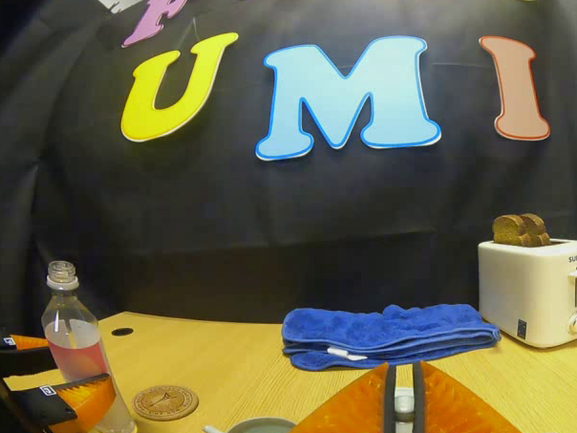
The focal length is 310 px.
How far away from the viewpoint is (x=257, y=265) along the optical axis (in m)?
0.655

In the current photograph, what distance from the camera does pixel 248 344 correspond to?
1.711ft

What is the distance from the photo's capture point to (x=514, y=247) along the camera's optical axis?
0.355 meters

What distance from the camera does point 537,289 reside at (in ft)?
0.920

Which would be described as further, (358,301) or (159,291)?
(159,291)

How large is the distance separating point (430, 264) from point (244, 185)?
43.9 centimetres

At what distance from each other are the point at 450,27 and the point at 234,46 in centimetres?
58.4

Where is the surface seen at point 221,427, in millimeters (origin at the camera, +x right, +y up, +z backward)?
(-99, -240, -249)

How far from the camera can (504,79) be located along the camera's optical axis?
53.4 cm

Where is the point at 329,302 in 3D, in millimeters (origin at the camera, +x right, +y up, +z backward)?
(78, -202, -611)

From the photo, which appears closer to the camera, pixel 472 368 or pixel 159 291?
pixel 472 368

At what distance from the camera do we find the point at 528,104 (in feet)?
1.690

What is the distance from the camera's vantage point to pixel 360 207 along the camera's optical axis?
0.597 metres

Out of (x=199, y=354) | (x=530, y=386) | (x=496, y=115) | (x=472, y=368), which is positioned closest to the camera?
(x=530, y=386)

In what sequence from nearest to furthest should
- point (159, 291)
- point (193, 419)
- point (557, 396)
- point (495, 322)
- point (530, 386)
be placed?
1. point (557, 396)
2. point (530, 386)
3. point (193, 419)
4. point (495, 322)
5. point (159, 291)

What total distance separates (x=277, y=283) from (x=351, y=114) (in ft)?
1.424

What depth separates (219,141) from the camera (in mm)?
698

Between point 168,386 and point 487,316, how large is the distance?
53.9 cm

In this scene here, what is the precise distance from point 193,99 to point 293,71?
10.24 inches

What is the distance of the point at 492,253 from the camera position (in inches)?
16.67

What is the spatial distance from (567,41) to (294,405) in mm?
1148

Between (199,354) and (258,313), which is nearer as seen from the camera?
(199,354)

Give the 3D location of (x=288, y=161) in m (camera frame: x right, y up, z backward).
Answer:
(-0.005, 0.132, -0.646)
